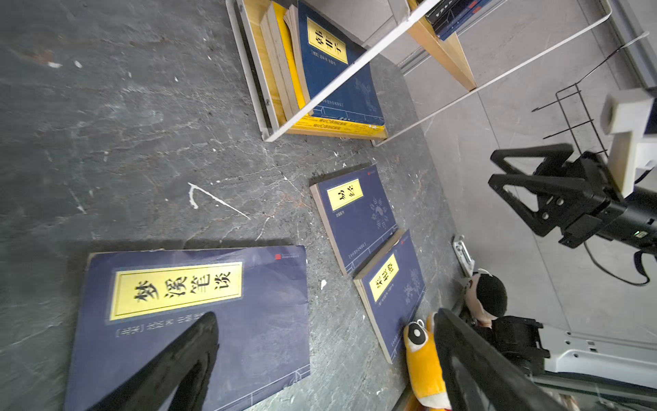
pixel (209, 262) or pixel (437, 384) farther away	pixel (437, 384)
pixel (517, 22) depth from viewpoint (cm)	66.2
farther from lens, pixel (268, 28) or pixel (307, 137)	pixel (307, 137)
pixel (77, 222) z distance from camera (cm)	16.8
depth of pixel (385, 359) (cm)	34.7
